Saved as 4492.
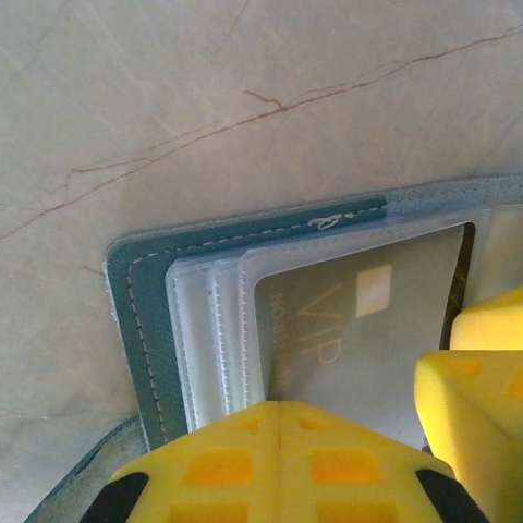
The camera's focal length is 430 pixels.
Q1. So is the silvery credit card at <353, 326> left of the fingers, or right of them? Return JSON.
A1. {"value": "right"}

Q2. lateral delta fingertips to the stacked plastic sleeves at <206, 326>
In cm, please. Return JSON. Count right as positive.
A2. {"right_cm": -1.4}

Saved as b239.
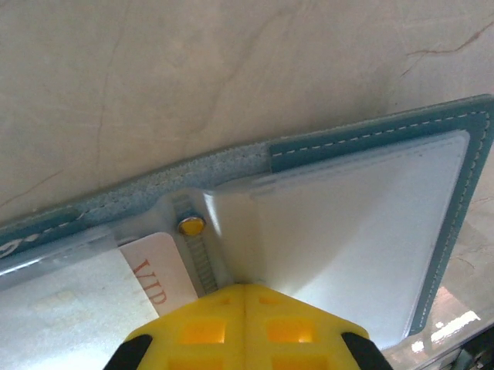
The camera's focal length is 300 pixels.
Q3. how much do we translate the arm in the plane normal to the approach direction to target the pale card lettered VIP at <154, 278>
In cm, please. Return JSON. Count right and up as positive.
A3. {"right_cm": -2.2, "up_cm": 2.1}

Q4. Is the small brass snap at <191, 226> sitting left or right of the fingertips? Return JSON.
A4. {"value": "left"}

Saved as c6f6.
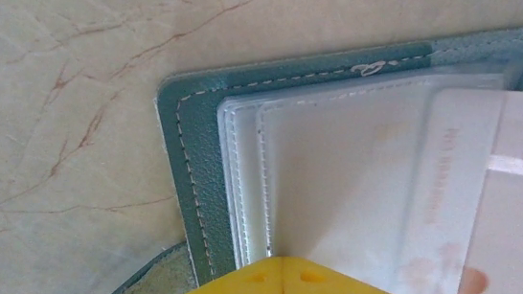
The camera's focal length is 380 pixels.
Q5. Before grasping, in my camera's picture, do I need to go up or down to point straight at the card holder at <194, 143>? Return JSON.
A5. {"value": "up"}

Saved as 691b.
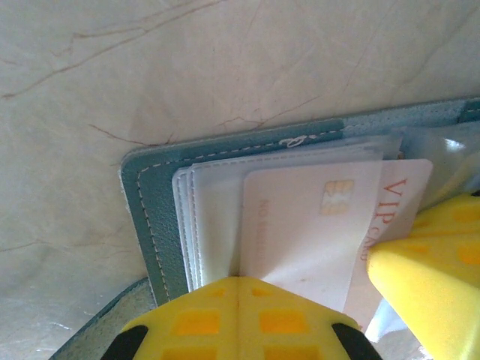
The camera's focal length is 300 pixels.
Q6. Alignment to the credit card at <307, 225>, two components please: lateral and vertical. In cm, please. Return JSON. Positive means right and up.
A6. {"right_cm": 2.1, "up_cm": 2.1}

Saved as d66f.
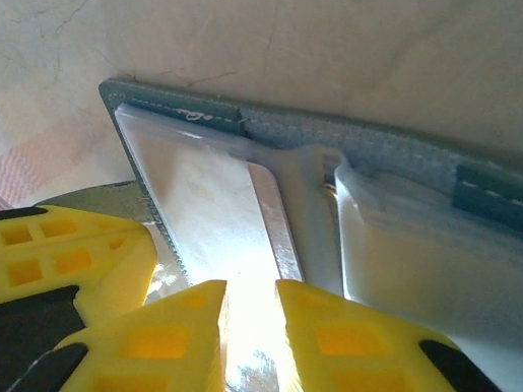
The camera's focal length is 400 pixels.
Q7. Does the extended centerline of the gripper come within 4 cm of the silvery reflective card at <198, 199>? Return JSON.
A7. {"value": true}

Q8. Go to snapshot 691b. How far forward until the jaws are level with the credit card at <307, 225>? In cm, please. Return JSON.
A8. {"value_cm": 0.7}

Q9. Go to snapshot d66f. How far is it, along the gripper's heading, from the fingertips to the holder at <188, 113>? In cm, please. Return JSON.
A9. {"value_cm": 1.9}

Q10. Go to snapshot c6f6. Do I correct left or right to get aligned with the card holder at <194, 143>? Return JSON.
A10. {"value": "left"}

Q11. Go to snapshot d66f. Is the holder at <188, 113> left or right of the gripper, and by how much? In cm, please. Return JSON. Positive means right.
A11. {"right_cm": -1.5}

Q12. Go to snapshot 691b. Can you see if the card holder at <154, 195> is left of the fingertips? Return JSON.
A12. {"value": true}

